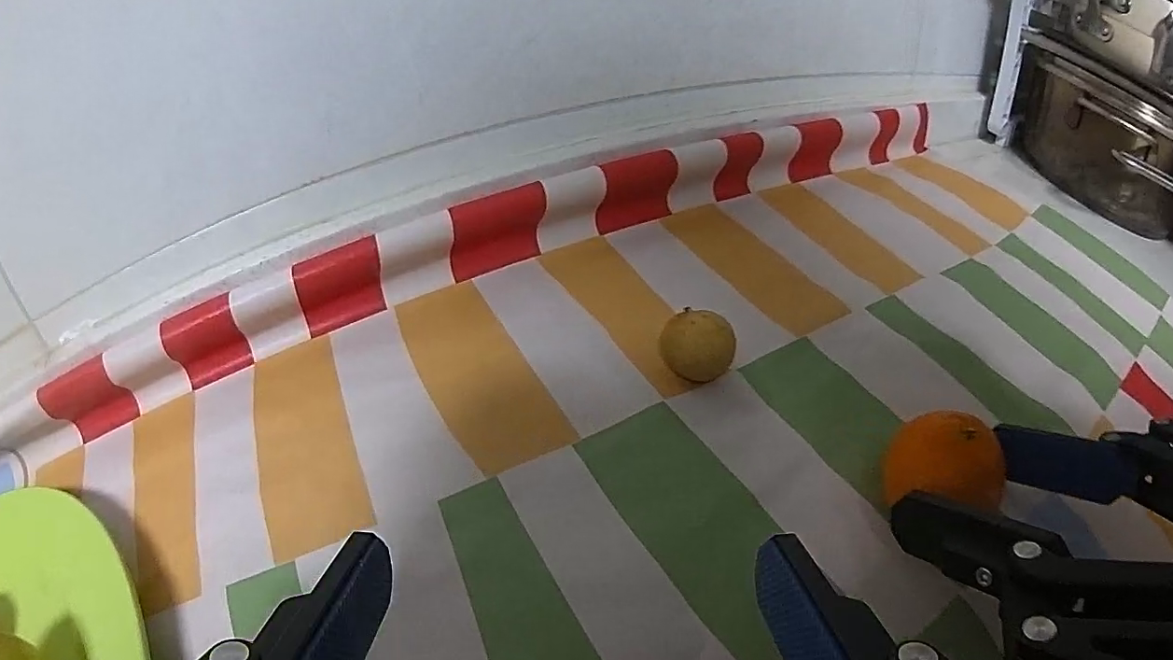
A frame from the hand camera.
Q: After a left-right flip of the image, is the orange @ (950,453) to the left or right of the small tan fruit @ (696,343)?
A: Left.
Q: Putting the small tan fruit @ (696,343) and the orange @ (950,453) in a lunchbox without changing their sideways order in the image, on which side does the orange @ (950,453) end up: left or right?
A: Right.
